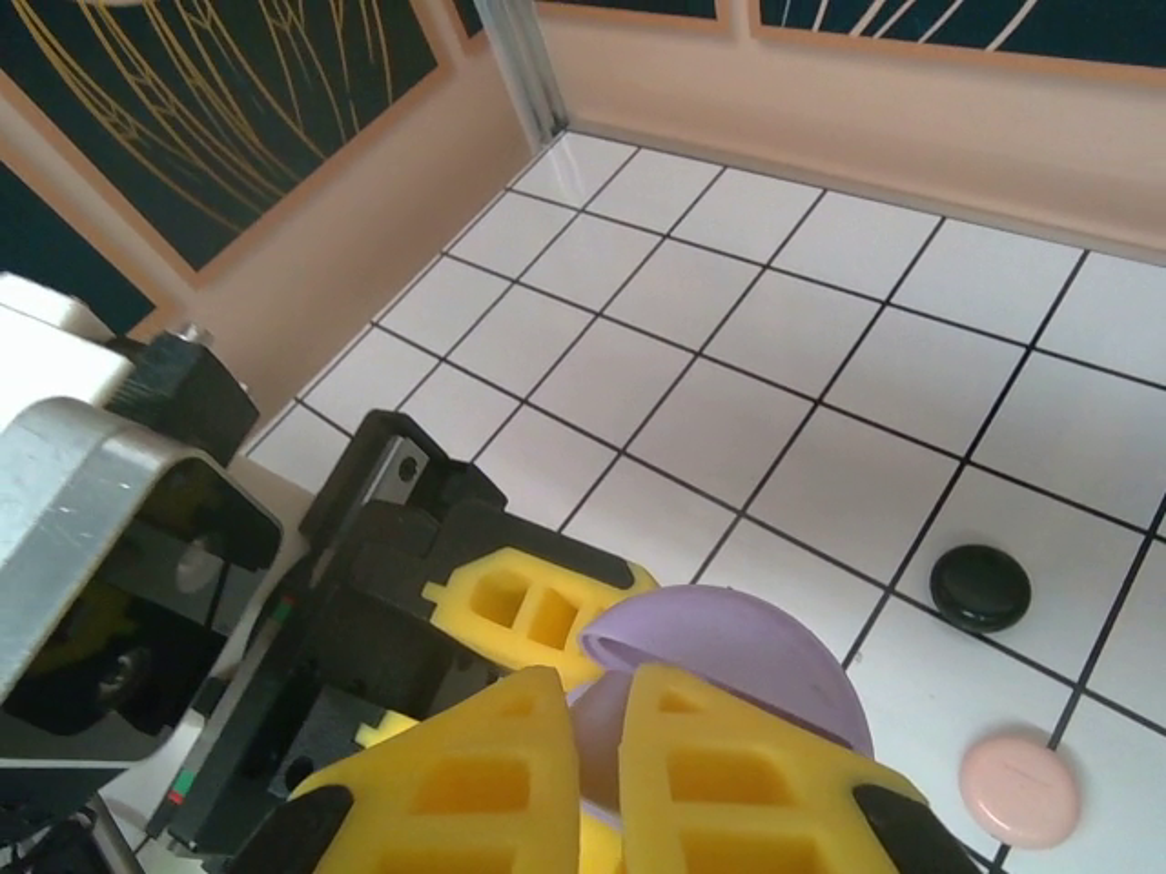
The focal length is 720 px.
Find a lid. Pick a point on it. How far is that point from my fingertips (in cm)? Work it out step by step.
Where the fingertips would meet: pixel (598, 710), depth ≈ 9.3 cm
Lid: pixel (726, 636), depth ≈ 10.7 cm
Ahead = object depth - fingertip depth = 10.7 - 9.3 = 1.4 cm
Right of the fingertips ≈ 1.9 cm
Down from the fingertips ≈ -0.6 cm
Straight-line distance = √(ahead² + right² + down²) = √(1.4² + 1.9² + (-0.6)²) = 2.4 cm
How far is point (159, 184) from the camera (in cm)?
56.3
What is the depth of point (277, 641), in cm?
13.9
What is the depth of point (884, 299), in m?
0.530
